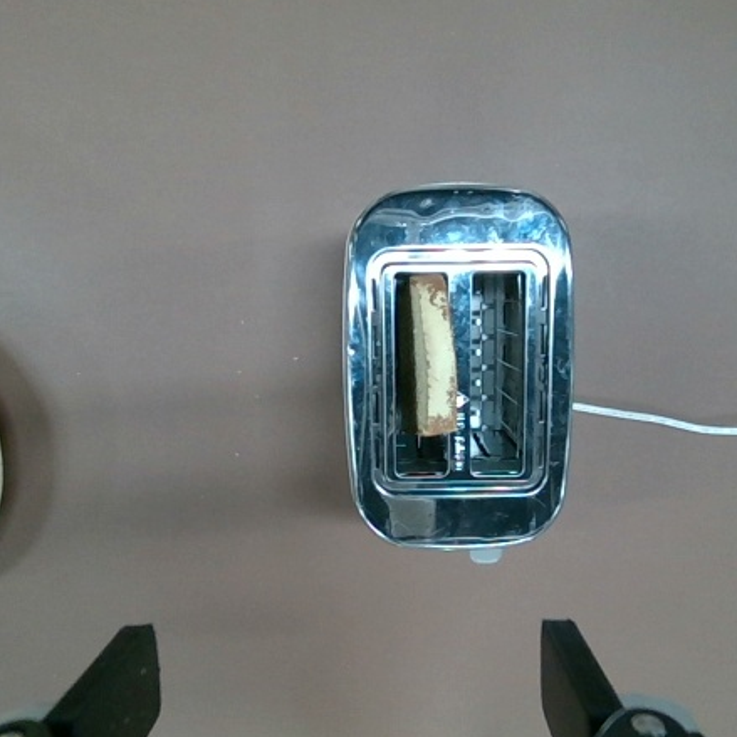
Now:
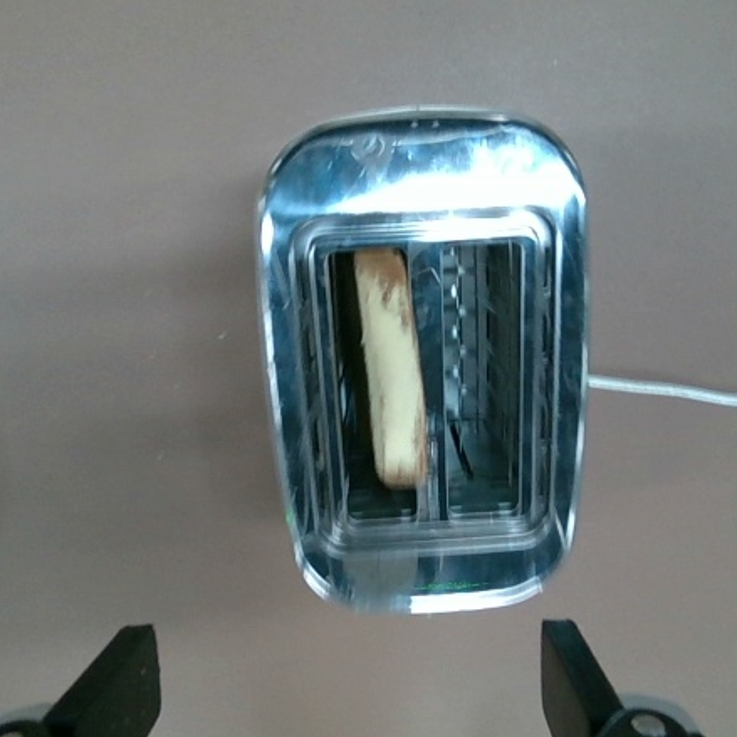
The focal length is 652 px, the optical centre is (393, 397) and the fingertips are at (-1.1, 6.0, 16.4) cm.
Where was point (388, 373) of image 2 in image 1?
[432, 346]
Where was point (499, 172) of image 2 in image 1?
[512, 225]
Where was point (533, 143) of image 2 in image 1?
[534, 207]
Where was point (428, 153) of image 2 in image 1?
[464, 211]
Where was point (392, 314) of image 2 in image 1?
[436, 307]
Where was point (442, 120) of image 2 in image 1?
[474, 190]
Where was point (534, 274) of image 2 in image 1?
[535, 295]
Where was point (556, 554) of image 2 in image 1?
[551, 511]
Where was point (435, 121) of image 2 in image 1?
[470, 191]
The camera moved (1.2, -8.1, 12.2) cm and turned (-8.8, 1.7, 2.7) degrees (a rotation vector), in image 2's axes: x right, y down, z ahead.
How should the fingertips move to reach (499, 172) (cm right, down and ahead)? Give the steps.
Match in image 1: (512, 225)
Lens distortion: small
Without the rotation = (512, 225) rotated by (8.8, -1.7, -2.7) degrees = (487, 108)
Parallax in y = 108 - 172 = -64 px
Pixels from centre = 108 - 397 = -289 px
Depth = (focal length · move down - pixels from centre · move ahead) / parallax = (652 · (-8.1) - (-289) · 12.2) / (-64) = (-5281.2 - (-3525.8)) / (-64) = -1755.4 / (-64) = 27.4 cm
Right of the camera = (x - centre x) · depth / focal length = (499 - 393) · 27.4 / 652 = 4.5 cm
Down from the camera = (y - centre y) · depth / focal length = (172 - 397) · 27.4 / 652 = -9.5 cm
From the fingertips = (right, down, depth) - fingertips = (4.5, -9.5, 27.4) - (-1.1, 6.0, 16.4) = (5.6, -15.5, 11.0) cm
Between the fingers? no
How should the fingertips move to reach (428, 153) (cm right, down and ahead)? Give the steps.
Match in image 1: (464, 211)
Lens distortion: small
Without the rotation = (464, 211) rotated by (8.8, -1.7, -2.7) degrees = (436, 95)
Parallax in y = 95 - 153 = -58 px
Pixels from centre = 95 - 397 = -302 px
Depth = (focal length · move down - pixels from centre · move ahead) / parallax = (652 · (-8.1) - (-302) · 12.2) / (-58) = (-5281.2 - (-3684.4)) / (-58) = -1596.8 / (-58) = 27.5 cm
Right of the camera = (x - centre x) · depth / focal length = (428 - 393) · 27.5 / 652 = 1.5 cm
Down from the camera = (y - centre y) · depth / focal length = (153 - 397) · 27.5 / 652 = -10.3 cm
From the fingertips = (right, down, depth) - fingertips = (1.5, -10.3, 27.5) - (-1.1, 6.0, 16.4) = (2.6, -16.3, 11.1) cm
Between the fingers? no
